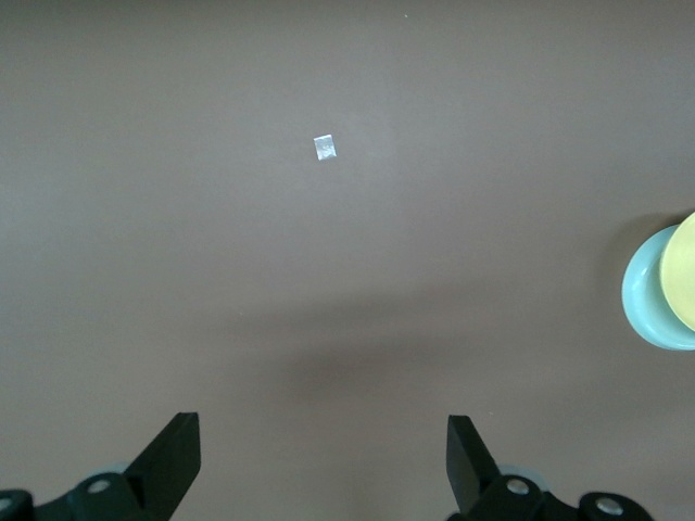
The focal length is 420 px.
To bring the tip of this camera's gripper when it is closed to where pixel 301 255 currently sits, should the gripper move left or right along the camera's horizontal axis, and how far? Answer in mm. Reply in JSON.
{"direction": "left", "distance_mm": 57}

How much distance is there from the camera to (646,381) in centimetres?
59.8

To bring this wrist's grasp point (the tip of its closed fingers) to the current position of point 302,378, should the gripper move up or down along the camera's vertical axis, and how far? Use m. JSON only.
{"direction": "down", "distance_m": 0.098}

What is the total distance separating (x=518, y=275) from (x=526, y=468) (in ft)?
0.95

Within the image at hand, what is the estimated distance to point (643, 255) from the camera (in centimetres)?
56.5

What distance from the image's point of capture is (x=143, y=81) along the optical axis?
54.3cm

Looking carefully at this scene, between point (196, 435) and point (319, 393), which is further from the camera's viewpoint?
point (319, 393)

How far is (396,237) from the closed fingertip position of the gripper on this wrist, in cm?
42.4

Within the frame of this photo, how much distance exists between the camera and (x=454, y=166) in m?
0.56

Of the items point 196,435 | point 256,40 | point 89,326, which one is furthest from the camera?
point 89,326

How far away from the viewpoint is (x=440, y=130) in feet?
1.81

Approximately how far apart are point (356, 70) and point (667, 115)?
0.41 metres

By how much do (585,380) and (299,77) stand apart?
57.6cm

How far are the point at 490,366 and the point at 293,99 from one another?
1.486ft

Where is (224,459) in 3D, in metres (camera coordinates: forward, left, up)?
(0.611, 0.185, -0.284)

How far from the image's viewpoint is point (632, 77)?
0.54 m

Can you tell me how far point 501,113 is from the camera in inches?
21.64

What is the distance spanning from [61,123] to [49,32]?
0.368 ft

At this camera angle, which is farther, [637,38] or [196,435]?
[637,38]

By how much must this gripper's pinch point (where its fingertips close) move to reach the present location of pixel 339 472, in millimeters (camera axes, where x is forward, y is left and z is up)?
(450, 7, -242)

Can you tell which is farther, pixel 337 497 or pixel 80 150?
pixel 337 497

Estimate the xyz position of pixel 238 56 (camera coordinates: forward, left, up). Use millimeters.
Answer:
(540, 145, 269)

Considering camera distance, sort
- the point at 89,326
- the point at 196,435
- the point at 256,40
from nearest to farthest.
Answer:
the point at 196,435 → the point at 256,40 → the point at 89,326

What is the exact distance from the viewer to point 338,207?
1.852ft

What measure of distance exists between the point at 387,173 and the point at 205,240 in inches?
10.25

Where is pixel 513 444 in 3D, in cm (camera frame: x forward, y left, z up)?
(60.9, -23.6, -26.1)

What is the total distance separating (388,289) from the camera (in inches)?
22.80
